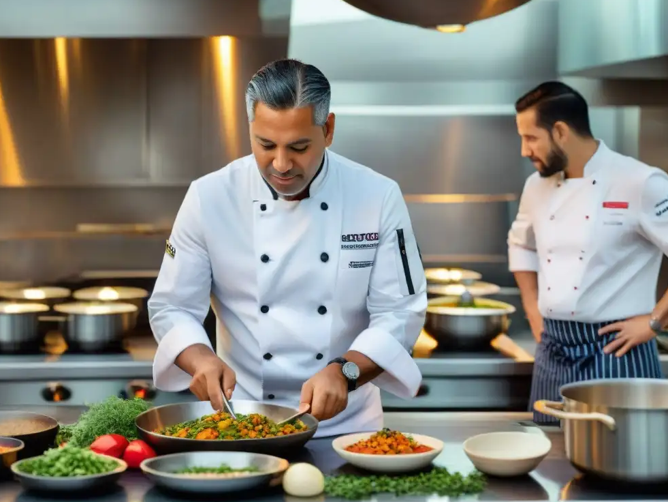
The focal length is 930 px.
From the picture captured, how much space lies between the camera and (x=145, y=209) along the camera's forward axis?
4.25 metres

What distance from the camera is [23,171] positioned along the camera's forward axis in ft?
13.5

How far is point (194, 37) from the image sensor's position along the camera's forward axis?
3.57m

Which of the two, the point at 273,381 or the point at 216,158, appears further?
the point at 216,158

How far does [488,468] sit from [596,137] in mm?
2916

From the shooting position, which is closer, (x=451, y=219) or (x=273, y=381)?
(x=273, y=381)

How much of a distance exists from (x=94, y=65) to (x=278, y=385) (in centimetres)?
220

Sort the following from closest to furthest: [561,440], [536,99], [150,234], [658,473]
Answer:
[658,473], [561,440], [536,99], [150,234]

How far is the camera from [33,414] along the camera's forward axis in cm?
212

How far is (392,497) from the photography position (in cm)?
176

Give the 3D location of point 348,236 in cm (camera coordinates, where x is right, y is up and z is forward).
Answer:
(4, 4, 245)

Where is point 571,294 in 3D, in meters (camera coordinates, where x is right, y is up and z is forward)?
(0.86, -0.16, 3.38)

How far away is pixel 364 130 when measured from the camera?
14.6 ft

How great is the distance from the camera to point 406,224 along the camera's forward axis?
2515 millimetres

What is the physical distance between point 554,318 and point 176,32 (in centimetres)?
179

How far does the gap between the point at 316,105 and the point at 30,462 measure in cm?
97

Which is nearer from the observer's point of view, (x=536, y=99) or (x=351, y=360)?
(x=351, y=360)

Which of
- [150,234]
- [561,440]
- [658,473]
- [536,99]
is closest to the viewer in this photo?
[658,473]

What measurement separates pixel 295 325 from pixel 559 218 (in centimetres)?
148

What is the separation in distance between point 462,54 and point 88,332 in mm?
2164

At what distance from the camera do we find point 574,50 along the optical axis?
444 cm

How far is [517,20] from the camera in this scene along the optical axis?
4.47 metres

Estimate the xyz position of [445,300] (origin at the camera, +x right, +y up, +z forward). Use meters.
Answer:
(0.50, -0.22, 4.21)
